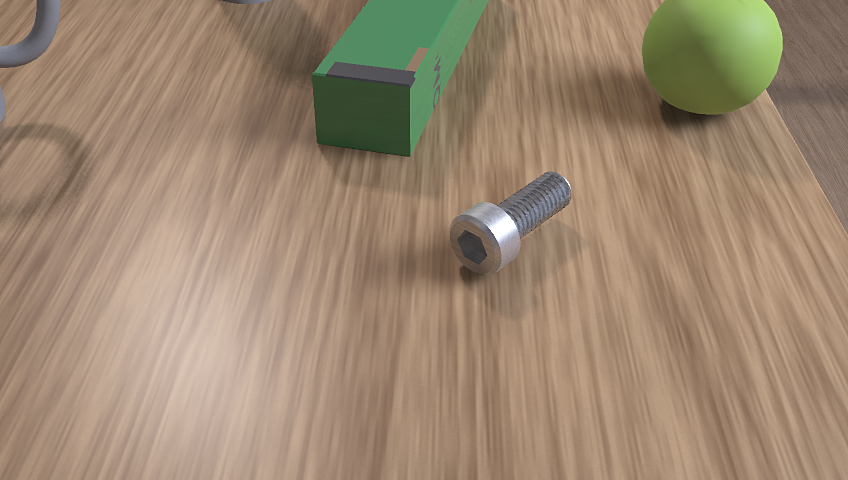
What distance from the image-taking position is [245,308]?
0.32 m

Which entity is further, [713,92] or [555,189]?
[713,92]

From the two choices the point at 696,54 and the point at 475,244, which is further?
the point at 696,54

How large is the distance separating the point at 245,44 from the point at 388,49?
11.8cm

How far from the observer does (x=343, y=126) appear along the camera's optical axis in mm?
399

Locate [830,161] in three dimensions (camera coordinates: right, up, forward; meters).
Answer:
(0.787, 0.152, 1.758)

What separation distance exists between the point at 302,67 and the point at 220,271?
0.17 m

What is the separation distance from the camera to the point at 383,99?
385mm

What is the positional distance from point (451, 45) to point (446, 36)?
0.051ft

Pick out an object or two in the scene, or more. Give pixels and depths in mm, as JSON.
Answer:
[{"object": "bolt", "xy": [505, 223], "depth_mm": 324}]

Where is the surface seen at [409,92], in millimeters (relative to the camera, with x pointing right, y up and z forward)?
(-6, 62, 380)

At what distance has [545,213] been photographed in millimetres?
347

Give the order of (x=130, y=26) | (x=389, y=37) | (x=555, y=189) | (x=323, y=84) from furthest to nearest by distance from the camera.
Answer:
(x=130, y=26) > (x=389, y=37) > (x=323, y=84) > (x=555, y=189)

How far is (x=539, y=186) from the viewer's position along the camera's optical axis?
0.35 m

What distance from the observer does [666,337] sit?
31.0 cm

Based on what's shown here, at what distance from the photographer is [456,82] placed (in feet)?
1.50

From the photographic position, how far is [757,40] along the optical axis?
0.40 m

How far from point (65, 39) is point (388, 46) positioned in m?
0.20
